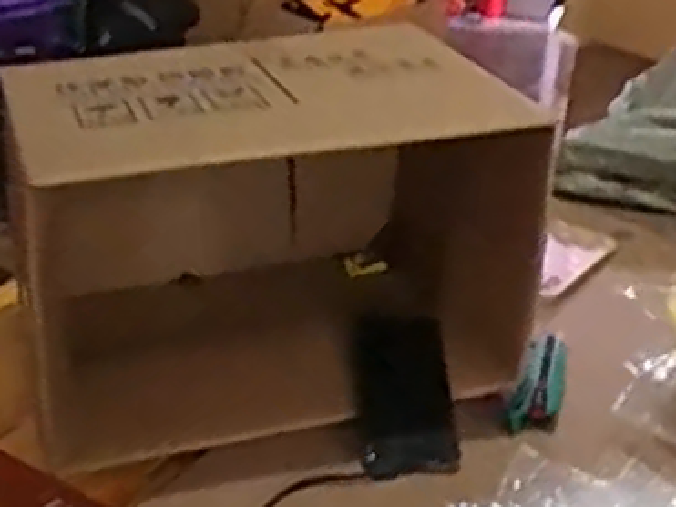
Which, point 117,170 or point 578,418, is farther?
point 578,418

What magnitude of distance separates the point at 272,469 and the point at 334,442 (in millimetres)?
57

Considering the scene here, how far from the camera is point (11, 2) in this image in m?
2.010

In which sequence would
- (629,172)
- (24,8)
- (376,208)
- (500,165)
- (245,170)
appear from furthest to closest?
1. (24,8)
2. (629,172)
3. (376,208)
4. (245,170)
5. (500,165)

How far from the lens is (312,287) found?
1047 mm

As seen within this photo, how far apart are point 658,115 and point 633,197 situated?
0.380ft

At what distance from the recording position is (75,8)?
2028 millimetres

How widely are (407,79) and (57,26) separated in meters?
1.335

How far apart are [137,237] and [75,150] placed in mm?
269

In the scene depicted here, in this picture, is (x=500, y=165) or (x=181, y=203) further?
(x=181, y=203)

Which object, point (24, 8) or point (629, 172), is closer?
point (629, 172)

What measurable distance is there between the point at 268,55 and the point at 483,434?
1.204ft

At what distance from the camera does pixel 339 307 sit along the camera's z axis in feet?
3.352

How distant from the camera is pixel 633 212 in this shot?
4.166 feet

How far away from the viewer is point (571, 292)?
112.3 cm

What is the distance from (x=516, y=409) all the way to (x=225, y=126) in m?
0.340

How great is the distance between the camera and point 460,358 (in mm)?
954

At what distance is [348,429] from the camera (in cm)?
89.9

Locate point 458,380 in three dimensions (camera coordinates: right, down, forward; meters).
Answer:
(0.102, 0.108, 0.941)

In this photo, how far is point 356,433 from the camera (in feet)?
2.942

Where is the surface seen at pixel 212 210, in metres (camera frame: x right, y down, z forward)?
(-0.116, -0.040, 1.010)

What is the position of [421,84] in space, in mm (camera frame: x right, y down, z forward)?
(71, -144, 949)

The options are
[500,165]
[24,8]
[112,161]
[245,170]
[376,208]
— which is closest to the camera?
[112,161]
